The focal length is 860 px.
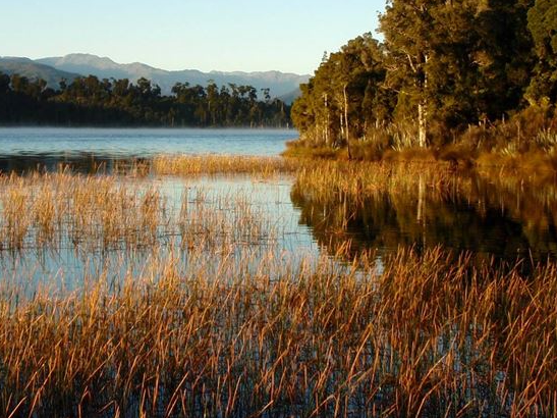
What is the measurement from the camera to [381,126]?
6615cm

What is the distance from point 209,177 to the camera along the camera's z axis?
4076 cm

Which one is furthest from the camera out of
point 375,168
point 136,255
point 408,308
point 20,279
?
point 375,168

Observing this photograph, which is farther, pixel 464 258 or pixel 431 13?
pixel 431 13

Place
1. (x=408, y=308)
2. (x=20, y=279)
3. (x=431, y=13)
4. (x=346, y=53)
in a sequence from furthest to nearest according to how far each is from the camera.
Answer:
(x=346, y=53)
(x=431, y=13)
(x=20, y=279)
(x=408, y=308)

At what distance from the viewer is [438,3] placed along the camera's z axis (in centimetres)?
5307

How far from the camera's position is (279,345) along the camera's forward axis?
967 cm

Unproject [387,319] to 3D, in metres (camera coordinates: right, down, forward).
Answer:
(1.45, 1.47, 11.57)

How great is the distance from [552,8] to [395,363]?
4710cm

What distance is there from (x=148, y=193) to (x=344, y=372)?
17908 millimetres

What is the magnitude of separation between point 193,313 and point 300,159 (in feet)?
164

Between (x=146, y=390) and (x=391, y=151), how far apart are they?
4762 cm

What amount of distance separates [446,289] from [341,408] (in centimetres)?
554

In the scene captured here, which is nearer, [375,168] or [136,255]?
[136,255]

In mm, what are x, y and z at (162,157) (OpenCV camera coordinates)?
(-6809, -3015, 50228)

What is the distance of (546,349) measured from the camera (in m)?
9.76

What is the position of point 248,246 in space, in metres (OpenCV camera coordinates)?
(-0.65, 0.82, 18.99)

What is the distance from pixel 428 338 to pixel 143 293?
13.2ft

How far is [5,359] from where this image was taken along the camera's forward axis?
8393 mm

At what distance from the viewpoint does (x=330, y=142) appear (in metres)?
70.4

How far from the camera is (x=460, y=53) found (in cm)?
5352

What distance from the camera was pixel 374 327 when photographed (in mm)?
11145

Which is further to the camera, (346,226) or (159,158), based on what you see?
(159,158)
